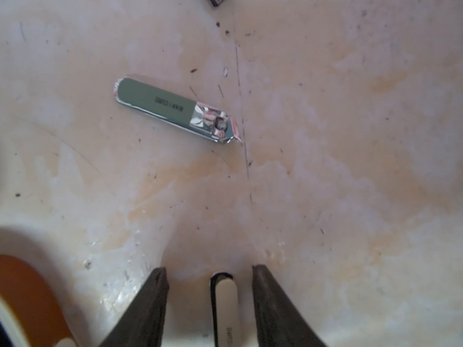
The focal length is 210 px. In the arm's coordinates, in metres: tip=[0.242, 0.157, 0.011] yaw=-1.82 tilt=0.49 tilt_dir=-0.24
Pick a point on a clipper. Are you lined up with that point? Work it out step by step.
Clipper: pixel (224, 304)
Spot straight below the gripper: (208, 278)
Error right in the image ≈ 0.008 m
Error up in the image ≈ -0.010 m
Image right, in the arm's axes = (cos(yaw), sin(yaw)) = (cos(-1.82), sin(-1.82)) = (-0.247, -0.969)
Image up, in the arm's axes = (-sin(yaw), cos(yaw)) = (0.969, -0.247)
Move = error right × image right + error up × image up = 0.008 × (-0.247, -0.969) + (-0.010) × (0.969, -0.247) = (-0.012, -0.005) m
Goal = tip + move = (0.242, 0.157) + (-0.012, -0.005) = (0.230, 0.152) m
Distance to move = √((-0.012)² + (-0.005)²) = 0.013 m
Lined up (within 0.02 m)? 0.013 < 0.02, so yes
